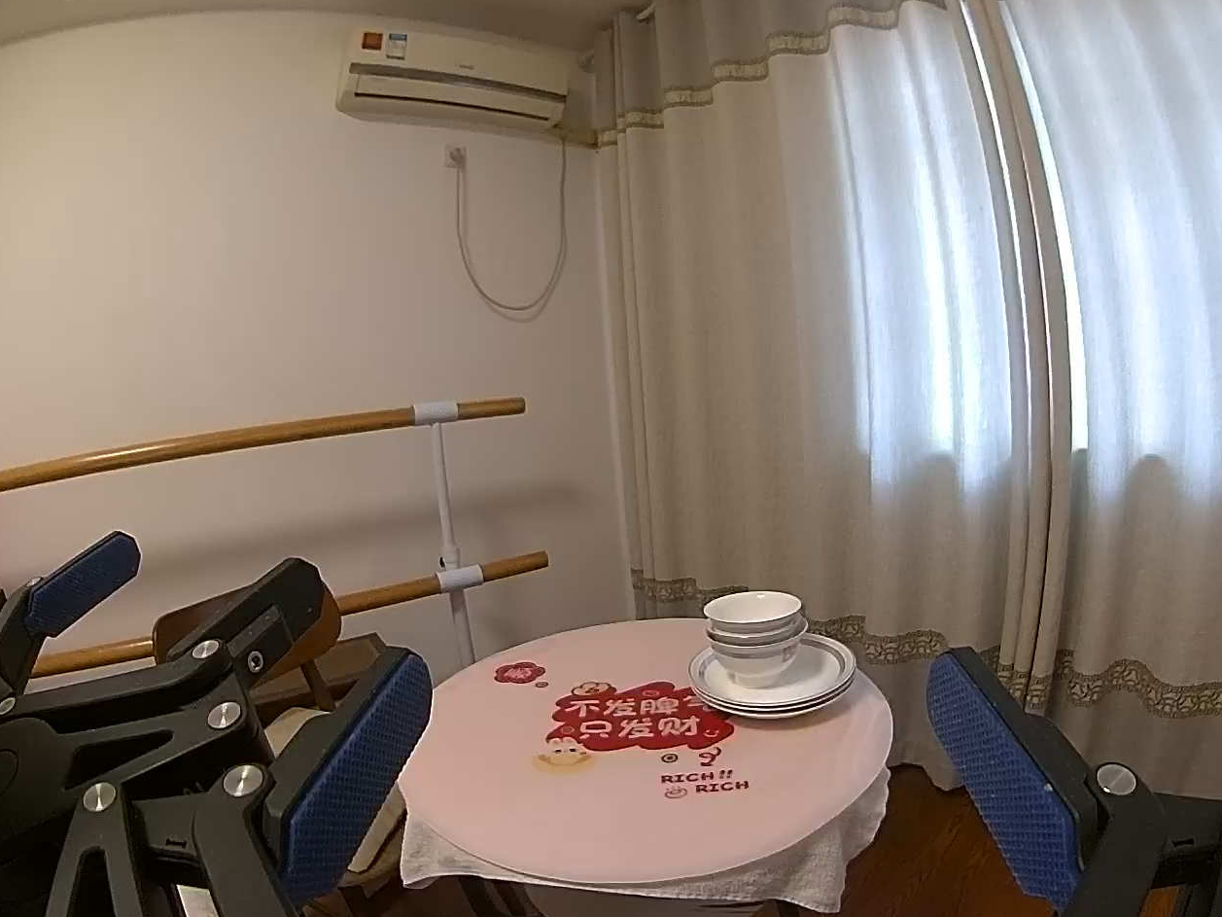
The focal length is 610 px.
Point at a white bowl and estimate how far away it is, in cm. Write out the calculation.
Position in the image: (760, 609)
Endpoints: (704, 611), (801, 611)
Apparent span = 801 - 704 = 97 px
Actual span: about 12.3 cm
Distance from the camera = focal length * actual span / apparent span = 610 * 12.3 / 97 = 77.4 cm
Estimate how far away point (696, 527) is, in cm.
200.1
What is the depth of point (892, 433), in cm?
142.3
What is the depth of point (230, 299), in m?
1.359
